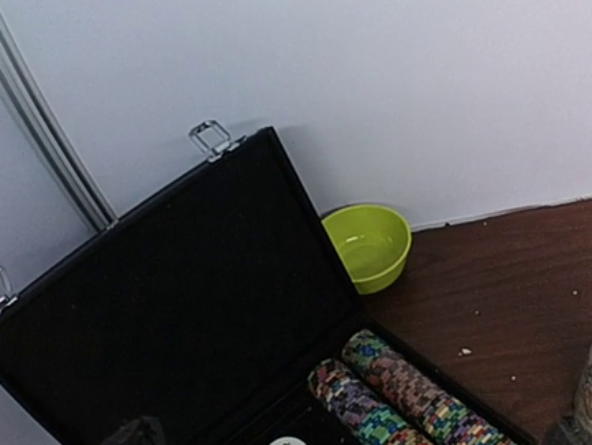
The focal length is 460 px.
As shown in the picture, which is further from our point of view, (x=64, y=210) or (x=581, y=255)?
(x=64, y=210)

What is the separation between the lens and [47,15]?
39.8cm

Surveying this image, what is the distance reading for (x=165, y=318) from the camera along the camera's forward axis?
35.9cm

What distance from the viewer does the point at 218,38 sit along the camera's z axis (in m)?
0.418

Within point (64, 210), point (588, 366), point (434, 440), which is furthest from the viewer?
point (64, 210)

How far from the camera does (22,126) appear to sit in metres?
0.455

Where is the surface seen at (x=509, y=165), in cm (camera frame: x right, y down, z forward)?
(24.7, -6.6, 49.0)

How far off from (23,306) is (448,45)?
17.06 inches

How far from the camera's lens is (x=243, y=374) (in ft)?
1.315

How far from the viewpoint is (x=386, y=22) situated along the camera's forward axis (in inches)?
15.63

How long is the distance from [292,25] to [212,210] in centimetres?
19.1

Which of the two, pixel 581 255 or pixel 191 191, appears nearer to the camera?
pixel 191 191

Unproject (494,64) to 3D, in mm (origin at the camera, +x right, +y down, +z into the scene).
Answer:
(197, -160, 413)

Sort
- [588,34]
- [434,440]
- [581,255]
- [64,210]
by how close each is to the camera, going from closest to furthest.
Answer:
[434,440] < [588,34] < [581,255] < [64,210]

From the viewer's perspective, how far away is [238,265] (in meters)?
0.383

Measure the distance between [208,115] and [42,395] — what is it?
1.036 feet

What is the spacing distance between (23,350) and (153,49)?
30.1 cm

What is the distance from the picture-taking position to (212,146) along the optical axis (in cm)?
36.2

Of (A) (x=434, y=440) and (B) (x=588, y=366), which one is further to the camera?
(A) (x=434, y=440)

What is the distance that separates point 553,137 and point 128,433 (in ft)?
1.693

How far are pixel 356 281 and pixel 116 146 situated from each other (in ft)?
1.023

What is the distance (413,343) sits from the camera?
17.33 inches

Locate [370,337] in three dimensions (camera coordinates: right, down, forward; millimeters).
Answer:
(67, 106, 410)
